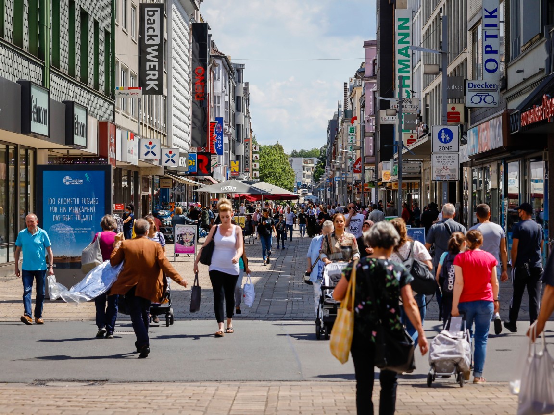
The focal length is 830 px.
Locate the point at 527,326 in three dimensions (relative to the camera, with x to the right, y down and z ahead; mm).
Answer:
(3650, 1743, 11998)

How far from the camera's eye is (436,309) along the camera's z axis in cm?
1407

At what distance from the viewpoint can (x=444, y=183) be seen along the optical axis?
21.5 metres

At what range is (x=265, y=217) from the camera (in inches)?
1049

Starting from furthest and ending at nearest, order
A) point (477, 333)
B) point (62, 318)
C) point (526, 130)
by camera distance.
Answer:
point (526, 130) > point (62, 318) > point (477, 333)

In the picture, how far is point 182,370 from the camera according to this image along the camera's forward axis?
8.70 meters

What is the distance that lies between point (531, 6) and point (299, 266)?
9.47 m

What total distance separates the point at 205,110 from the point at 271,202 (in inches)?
395

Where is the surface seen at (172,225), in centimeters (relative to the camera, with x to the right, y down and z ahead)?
(-356, 60, 2824)

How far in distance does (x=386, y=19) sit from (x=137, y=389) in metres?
61.7

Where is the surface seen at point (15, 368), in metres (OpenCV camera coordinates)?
(-2.79, 1.72, 8.85)

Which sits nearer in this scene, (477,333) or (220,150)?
(477,333)

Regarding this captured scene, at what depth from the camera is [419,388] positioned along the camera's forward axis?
781cm

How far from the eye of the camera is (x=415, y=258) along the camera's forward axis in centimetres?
894

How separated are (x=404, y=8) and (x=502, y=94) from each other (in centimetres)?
3133

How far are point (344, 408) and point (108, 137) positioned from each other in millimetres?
21943

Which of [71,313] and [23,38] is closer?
[71,313]

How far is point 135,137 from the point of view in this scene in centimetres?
3493

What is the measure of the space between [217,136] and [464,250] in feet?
229

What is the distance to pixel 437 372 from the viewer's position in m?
7.71

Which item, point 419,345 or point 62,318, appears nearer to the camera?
point 419,345

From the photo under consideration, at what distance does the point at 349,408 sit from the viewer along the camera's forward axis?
6842 millimetres

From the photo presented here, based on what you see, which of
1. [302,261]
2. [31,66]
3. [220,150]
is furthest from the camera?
[220,150]
